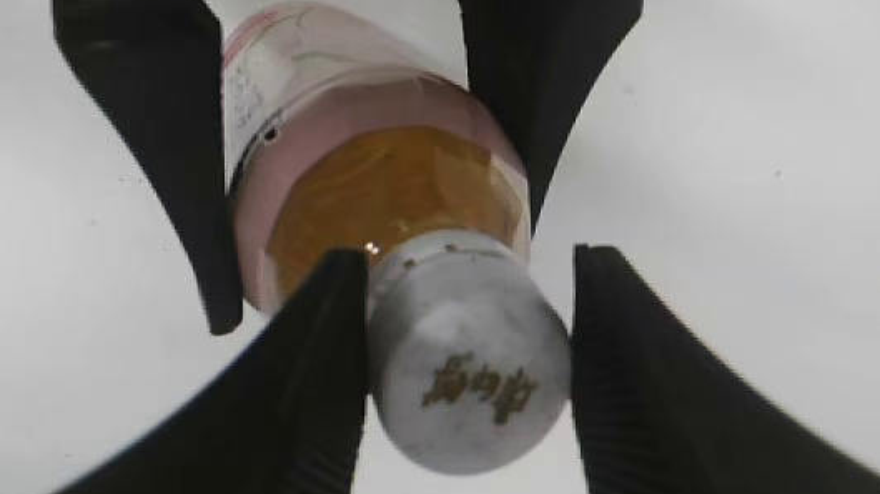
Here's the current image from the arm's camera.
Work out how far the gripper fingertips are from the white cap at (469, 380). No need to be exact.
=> 1 centimeter
